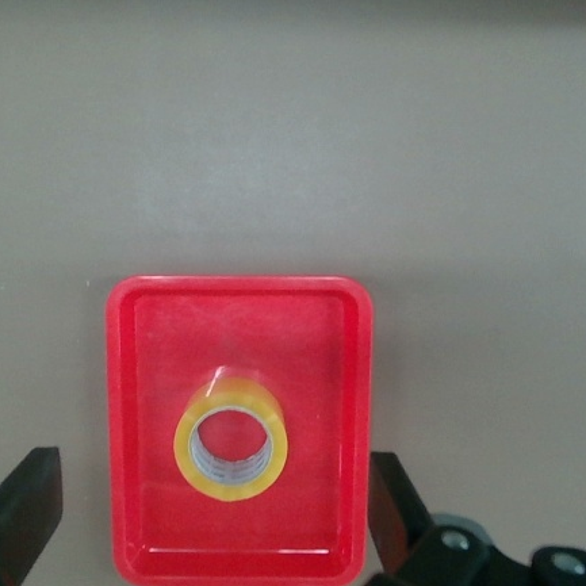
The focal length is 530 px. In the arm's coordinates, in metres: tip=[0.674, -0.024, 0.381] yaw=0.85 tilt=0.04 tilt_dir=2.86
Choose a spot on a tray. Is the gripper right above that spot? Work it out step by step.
Tray: pixel (142, 353)
Spot straight below the gripper: (247, 300)
Offset right in the image: about -0.111 m
Offset up in the image: about -0.055 m
Image right, in the arm's axes = (cos(yaw), sin(yaw)) = (cos(0.85), sin(0.85)) = (0.660, 0.751)
Image up, in the arm's axes = (-sin(yaw), cos(yaw)) = (-0.751, 0.660)
Move = offset right * image right + offset up * image up = -0.111 * (0.660, 0.751) + (-0.055) * (-0.751, 0.660) = (-0.032, -0.120) m
Target = tip + move = (0.674, -0.024) + (-0.032, -0.120) = (0.642, -0.144) m
Length of the move = sqrt((-0.032)^2 + (-0.120)^2) = 0.124 m
Lined up (within 0.02 m)? 0.124 >= 0.02, so no
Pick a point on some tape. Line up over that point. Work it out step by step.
Tape: pixel (188, 454)
Spot straight below the gripper: (247, 300)
Offset right in the image: about -0.058 m
Offset up in the image: about -0.145 m
Image right, in the arm's axes = (cos(yaw), sin(yaw)) = (cos(0.85), sin(0.85)) = (0.660, 0.751)
Image up, in the arm's axes = (-sin(yaw), cos(yaw)) = (-0.751, 0.660)
Move = offset right * image right + offset up * image up = -0.058 * (0.660, 0.751) + (-0.145) * (-0.751, 0.660) = (0.071, -0.139) m
Target = tip + move = (0.674, -0.024) + (0.071, -0.139) = (0.745, -0.163) m
Length of the move = sqrt(0.071^2 + (-0.139)^2) = 0.156 m
Lined up before the move (within 0.02 m)? 0.156 >= 0.02, so no
